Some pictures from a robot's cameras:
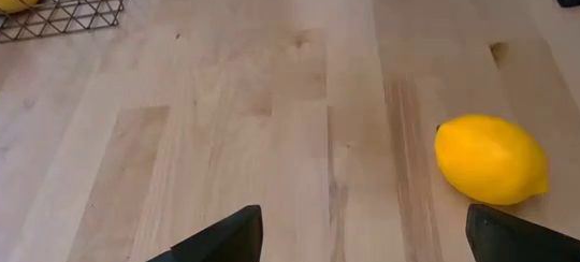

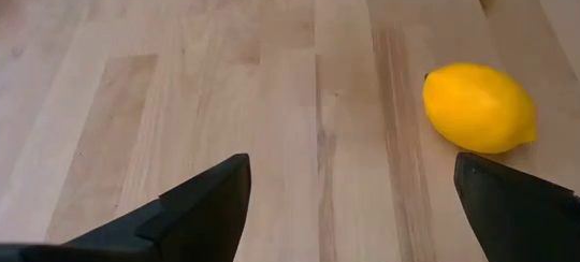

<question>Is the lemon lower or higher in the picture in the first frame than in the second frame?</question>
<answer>Lower.</answer>
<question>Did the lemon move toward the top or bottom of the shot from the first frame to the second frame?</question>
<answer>Top.</answer>
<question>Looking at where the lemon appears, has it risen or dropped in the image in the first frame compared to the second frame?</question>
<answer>Dropped.</answer>
